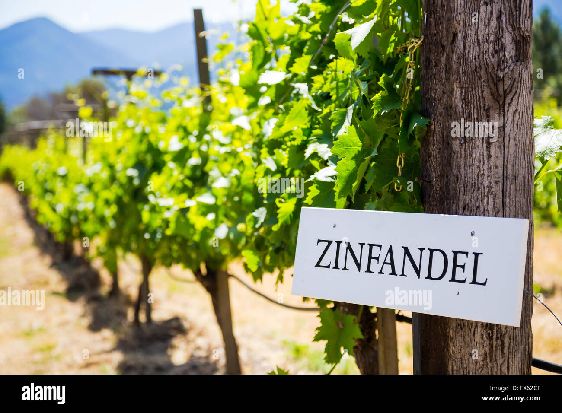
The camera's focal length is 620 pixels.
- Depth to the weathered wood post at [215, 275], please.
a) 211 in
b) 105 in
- b)
